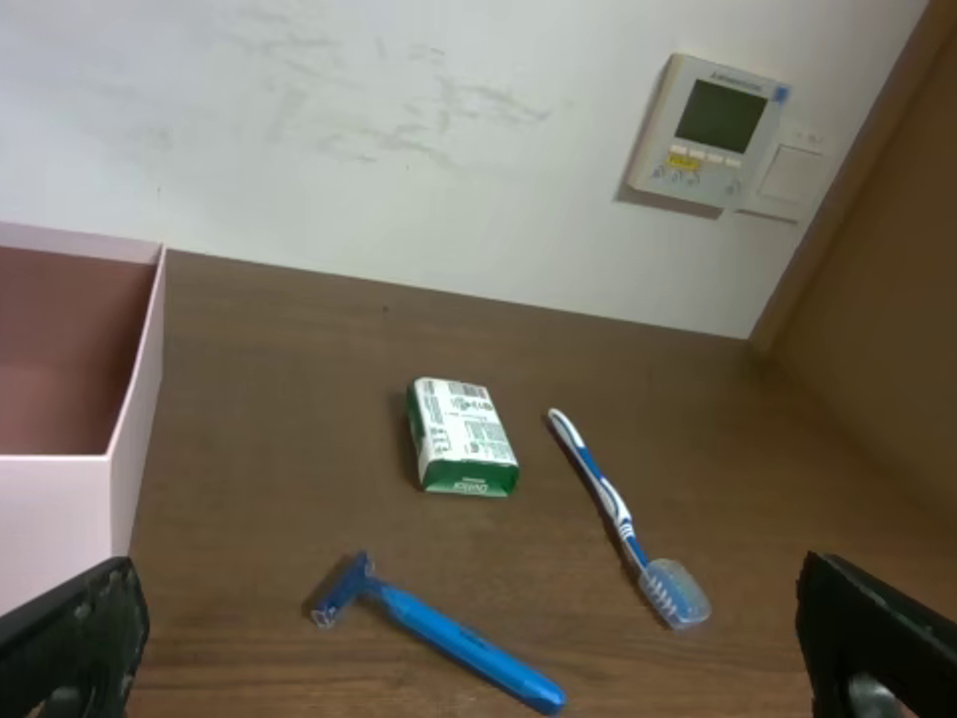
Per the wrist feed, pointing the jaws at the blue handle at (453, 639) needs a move down.
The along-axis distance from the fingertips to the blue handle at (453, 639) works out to 0.135 m.
